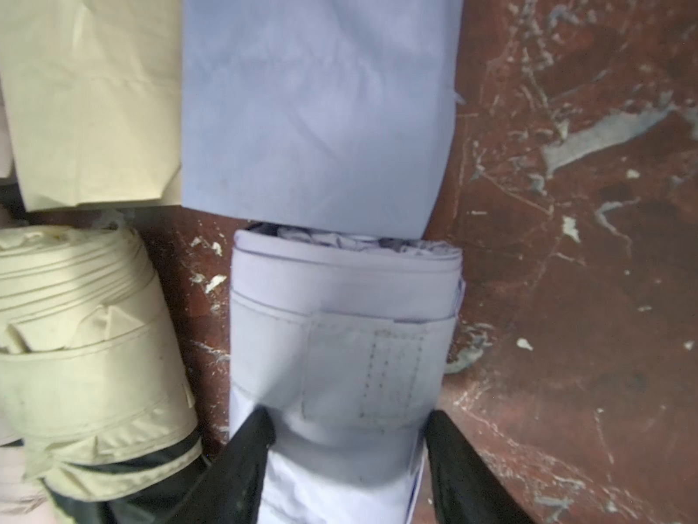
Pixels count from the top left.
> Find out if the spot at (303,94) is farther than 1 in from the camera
yes
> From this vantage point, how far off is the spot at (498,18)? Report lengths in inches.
approximately 3.5 in
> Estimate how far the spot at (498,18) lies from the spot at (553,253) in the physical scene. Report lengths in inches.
approximately 2.8 in
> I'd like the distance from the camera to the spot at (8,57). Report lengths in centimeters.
approximately 10.1 cm
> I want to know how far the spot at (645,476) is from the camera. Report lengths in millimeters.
approximately 109 mm
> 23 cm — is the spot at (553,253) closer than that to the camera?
yes
